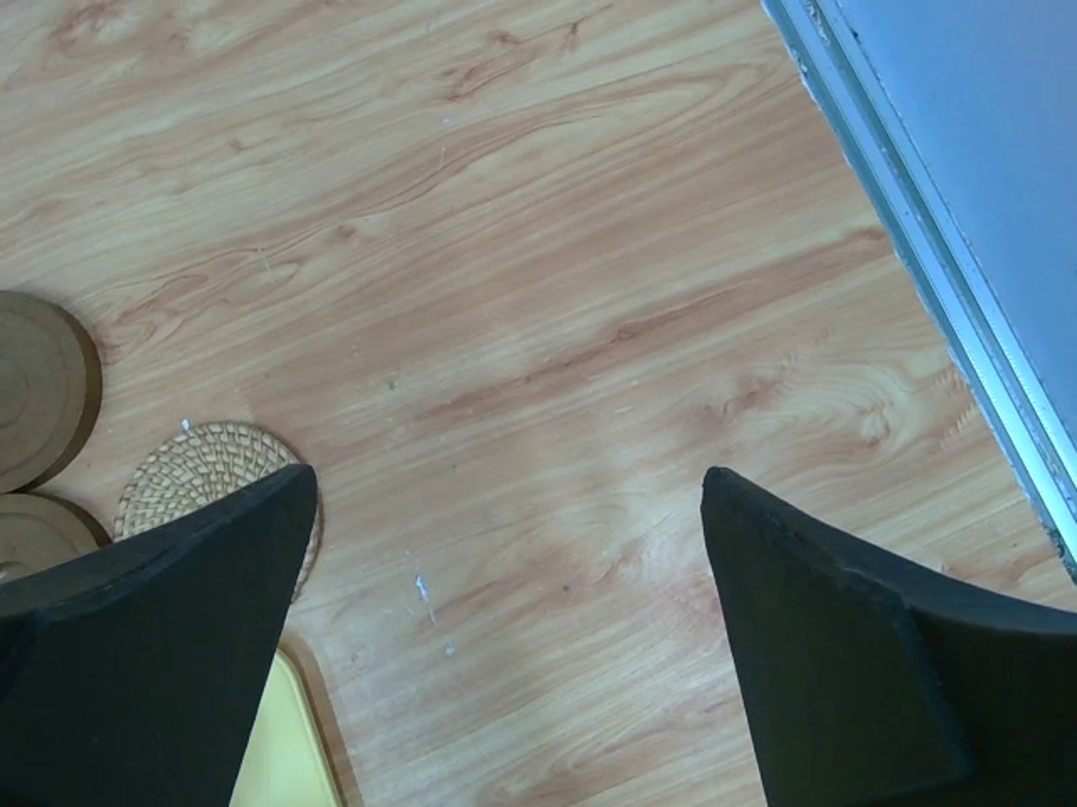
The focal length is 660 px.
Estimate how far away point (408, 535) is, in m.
0.328
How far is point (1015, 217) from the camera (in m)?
0.324
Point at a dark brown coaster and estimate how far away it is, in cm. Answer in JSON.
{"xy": [46, 533], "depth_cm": 32.9}
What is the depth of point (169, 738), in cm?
9.1
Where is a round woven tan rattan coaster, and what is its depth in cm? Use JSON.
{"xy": [219, 458], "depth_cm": 33.7}
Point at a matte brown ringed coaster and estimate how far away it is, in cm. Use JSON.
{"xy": [51, 365], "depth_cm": 34.0}
